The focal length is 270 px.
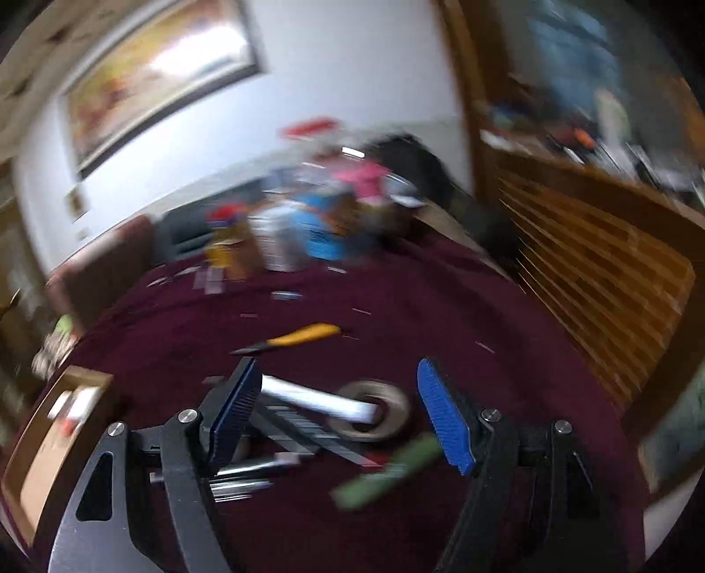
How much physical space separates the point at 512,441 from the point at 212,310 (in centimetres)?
43.2

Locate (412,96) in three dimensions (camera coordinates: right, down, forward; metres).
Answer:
(0.449, -1.170, 1.302)

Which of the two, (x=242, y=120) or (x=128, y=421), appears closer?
(x=128, y=421)

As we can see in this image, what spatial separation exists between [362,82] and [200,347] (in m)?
1.645

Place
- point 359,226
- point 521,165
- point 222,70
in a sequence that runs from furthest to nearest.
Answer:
point 222,70 → point 521,165 → point 359,226

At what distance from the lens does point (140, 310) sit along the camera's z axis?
48.6 centimetres

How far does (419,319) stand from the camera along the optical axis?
0.920ft

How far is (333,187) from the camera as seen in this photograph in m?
0.350

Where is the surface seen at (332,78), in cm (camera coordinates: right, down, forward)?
(-3.7, -125.1, 125.7)

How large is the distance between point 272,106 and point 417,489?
69.94 inches

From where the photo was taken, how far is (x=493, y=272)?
28.4 centimetres

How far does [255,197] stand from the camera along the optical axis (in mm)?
1398

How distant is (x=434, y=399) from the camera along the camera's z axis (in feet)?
0.298

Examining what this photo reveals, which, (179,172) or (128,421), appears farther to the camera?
(179,172)

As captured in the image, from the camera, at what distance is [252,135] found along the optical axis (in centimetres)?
141.9

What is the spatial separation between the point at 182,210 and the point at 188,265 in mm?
1139

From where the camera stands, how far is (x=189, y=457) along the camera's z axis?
49mm

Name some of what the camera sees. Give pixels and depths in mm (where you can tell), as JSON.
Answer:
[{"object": "tray", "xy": [27, 441]}, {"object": "lighter", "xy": [388, 470], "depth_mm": 145}, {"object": "white marker", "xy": [317, 399], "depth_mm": 189}, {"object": "tape roll", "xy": [375, 410]}]
